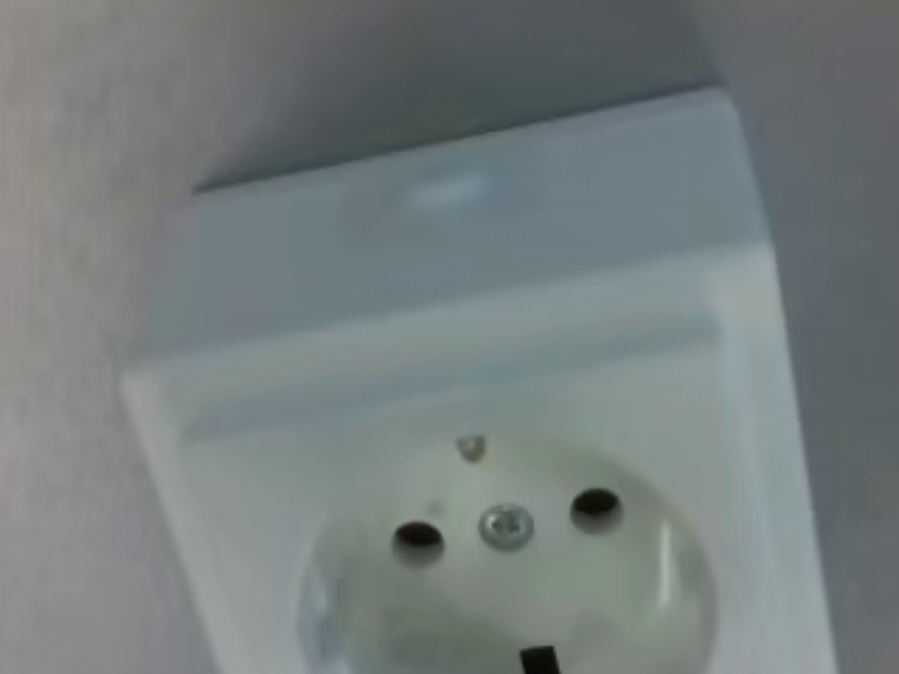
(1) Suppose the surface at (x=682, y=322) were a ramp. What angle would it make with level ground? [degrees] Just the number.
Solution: 30
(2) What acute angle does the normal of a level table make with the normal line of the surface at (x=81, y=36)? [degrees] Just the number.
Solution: 0
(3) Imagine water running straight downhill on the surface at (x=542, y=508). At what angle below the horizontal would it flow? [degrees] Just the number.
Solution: 5
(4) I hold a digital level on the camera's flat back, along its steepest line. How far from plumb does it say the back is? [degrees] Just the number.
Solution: 66
